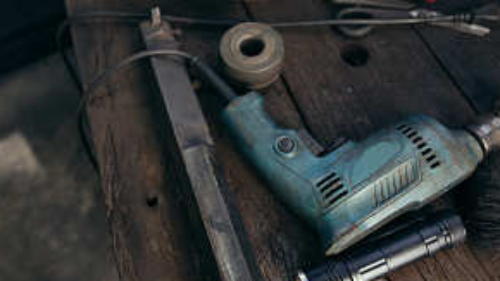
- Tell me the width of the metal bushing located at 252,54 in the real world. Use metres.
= 0.065
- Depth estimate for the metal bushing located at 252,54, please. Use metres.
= 0.606
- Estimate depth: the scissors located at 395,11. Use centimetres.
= 64.9
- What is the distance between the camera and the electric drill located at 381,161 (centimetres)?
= 50.7
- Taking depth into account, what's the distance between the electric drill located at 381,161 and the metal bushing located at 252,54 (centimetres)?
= 17.0
